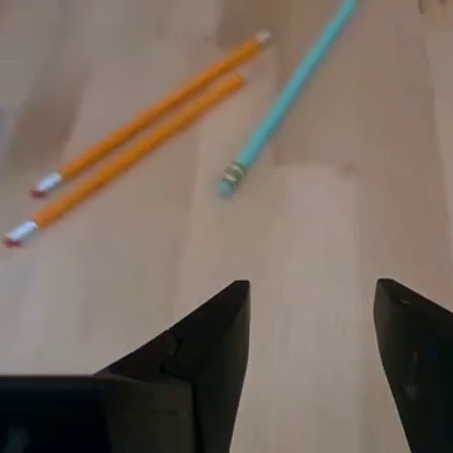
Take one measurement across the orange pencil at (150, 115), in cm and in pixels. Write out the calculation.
Actual size ≈ 18.6 cm
Edges: (32, 195), (269, 36)
Size in the image = √((269 - 32)² + (195 - 36)²) = 285 px
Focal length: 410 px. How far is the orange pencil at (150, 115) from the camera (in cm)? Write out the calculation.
Depth = focal length · actual size / size in the image = 410 · 18.6 / 285 = 26.8 cm
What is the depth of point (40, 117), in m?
0.284
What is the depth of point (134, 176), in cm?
24.9
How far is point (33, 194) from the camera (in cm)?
25.2
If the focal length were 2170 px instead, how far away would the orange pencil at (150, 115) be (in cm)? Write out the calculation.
Depth = focal length · actual size / size in the image = 2170 · 18.6 / 285 = 141.6 cm
